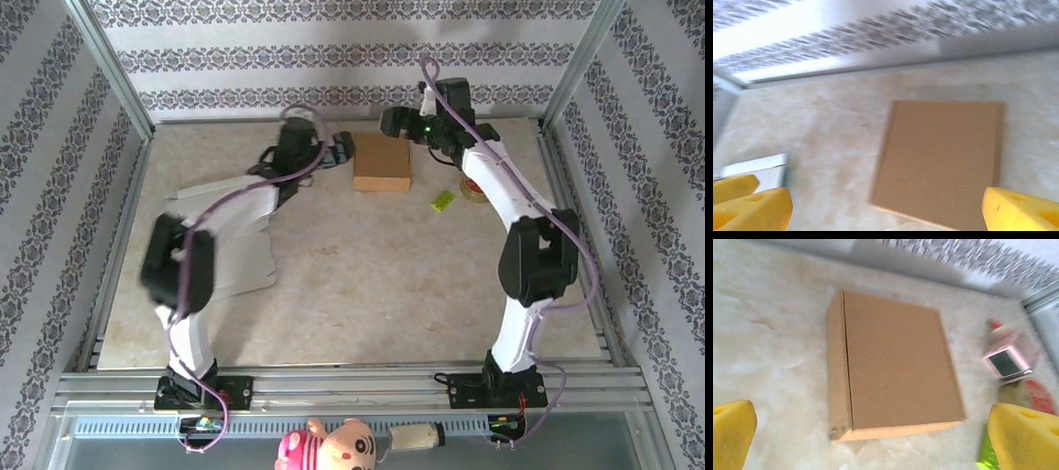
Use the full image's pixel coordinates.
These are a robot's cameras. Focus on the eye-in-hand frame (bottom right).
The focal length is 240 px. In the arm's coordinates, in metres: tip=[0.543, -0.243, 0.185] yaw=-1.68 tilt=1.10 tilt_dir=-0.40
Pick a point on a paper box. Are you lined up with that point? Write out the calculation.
Paper box: at (897, 365)
Going straight down, the gripper lands at: (784, 449)
Offset right in the picture ≈ 0.095 m
Offset up in the picture ≈ 0.083 m
Picture right, in the arm's axes = (cos(yaw), sin(yaw)) = (cos(-1.68), sin(-1.68)) = (-0.109, -0.994)
Picture up, in the arm's axes = (-sin(yaw), cos(yaw)) = (0.994, -0.109)
Move = offset right * picture right + offset up * picture up = 0.095 * (-0.109, -0.994) + 0.083 * (0.994, -0.109) = (0.072, -0.103) m
New position = tip + move = (0.543, -0.243) + (0.072, -0.103) = (0.615, -0.346) m
Length of the move = sqrt(0.072^2 + (-0.103)^2) = 0.126 m
Lined up (within 0.02 m)? 0.126 >= 0.02, so no
